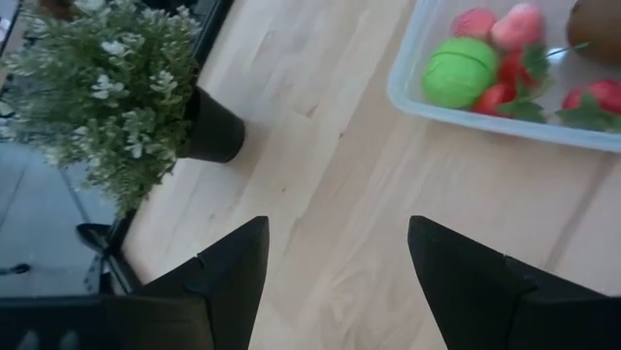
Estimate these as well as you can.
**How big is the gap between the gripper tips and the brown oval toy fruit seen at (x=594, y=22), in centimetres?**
My estimate: 19.5 cm.

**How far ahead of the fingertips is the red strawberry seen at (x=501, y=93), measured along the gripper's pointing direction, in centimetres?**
11.8 cm forward.

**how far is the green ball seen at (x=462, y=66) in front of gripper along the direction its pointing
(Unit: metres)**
Approx. 0.133 m.

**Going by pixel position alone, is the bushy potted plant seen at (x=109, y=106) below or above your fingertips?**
The bushy potted plant seen at (x=109, y=106) appears above the fingertips in the 2D image.

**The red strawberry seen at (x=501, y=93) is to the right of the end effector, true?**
Yes.

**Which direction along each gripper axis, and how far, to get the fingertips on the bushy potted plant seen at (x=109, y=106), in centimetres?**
Shift 17.8 cm left, 2.4 cm up and 16.4 cm forward.

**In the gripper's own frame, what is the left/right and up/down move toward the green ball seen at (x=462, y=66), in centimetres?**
The sideways and vertical offset from the gripper's axis to the green ball seen at (x=462, y=66) is 9.3 cm right and 5.4 cm up.

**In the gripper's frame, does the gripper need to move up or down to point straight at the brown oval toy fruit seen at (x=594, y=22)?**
Shift up.

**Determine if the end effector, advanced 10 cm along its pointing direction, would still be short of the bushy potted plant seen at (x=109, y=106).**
Yes.

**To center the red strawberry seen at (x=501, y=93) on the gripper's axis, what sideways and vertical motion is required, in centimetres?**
The sideways and vertical offset from the gripper's axis to the red strawberry seen at (x=501, y=93) is 11.4 cm right and 3.8 cm up.

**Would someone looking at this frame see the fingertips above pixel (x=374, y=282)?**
Yes.

